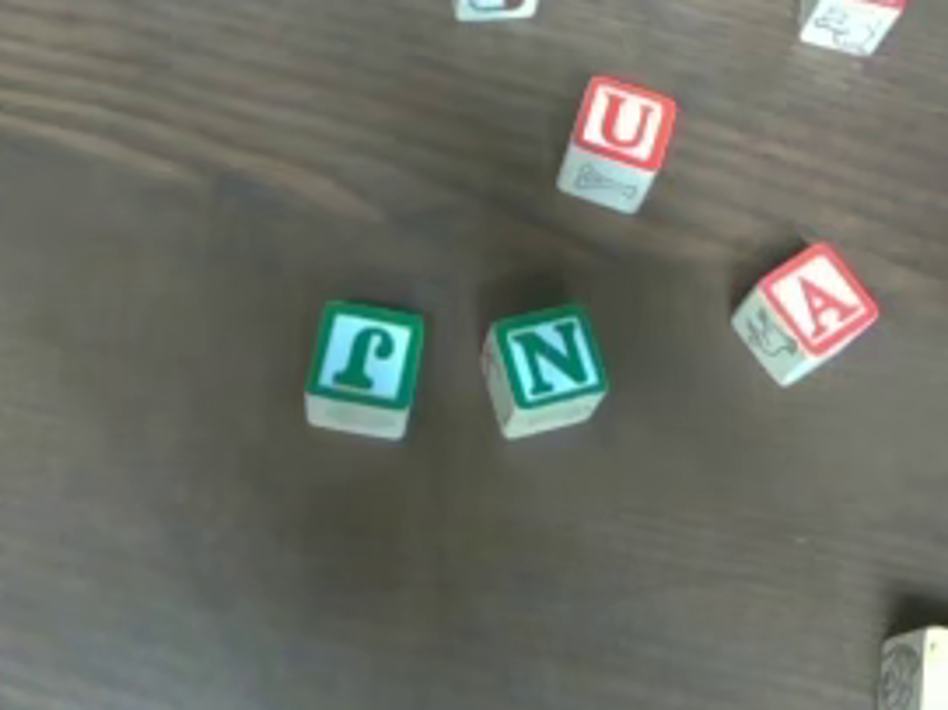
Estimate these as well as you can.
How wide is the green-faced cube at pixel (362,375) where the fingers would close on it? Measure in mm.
Around 29 millimetres

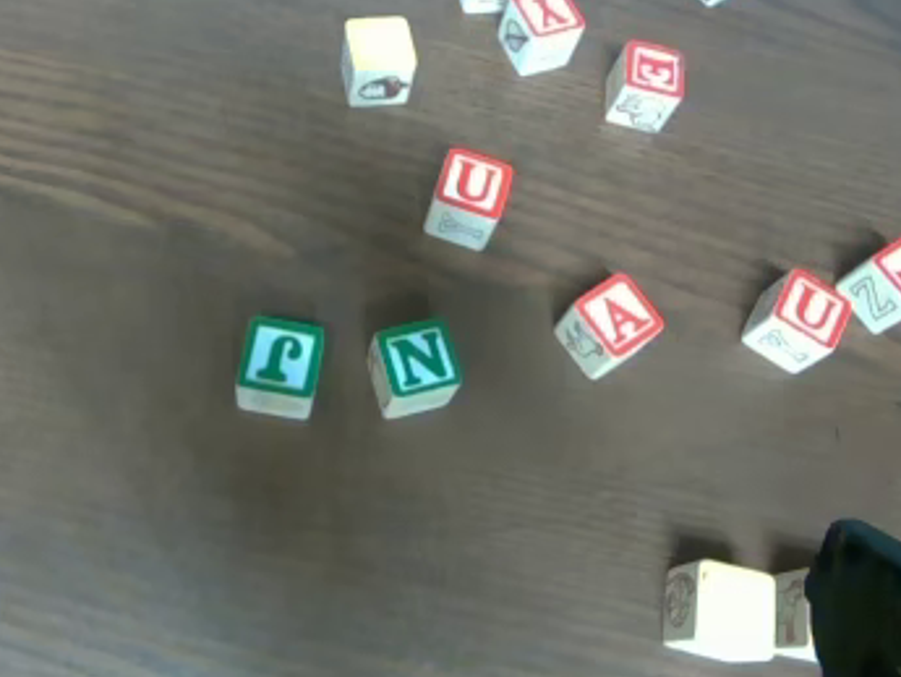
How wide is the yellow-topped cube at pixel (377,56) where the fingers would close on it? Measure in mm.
Around 34 millimetres

